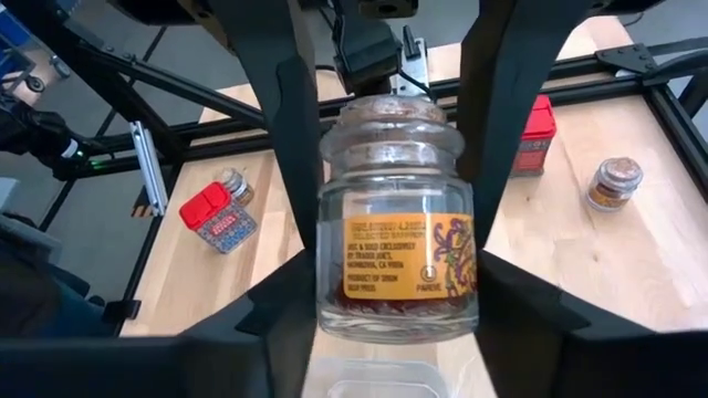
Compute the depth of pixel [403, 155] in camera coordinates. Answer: 8.6 cm
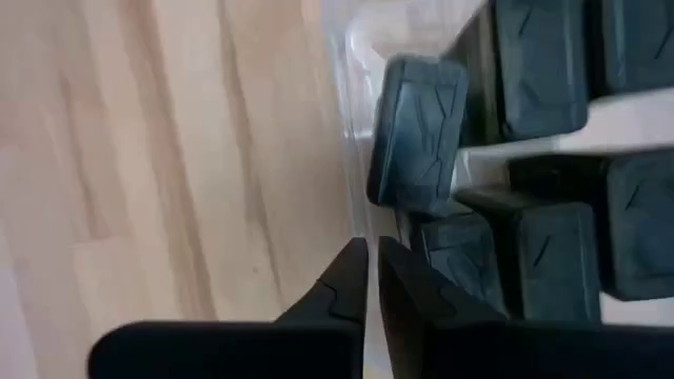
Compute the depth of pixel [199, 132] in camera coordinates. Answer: 21.9 cm
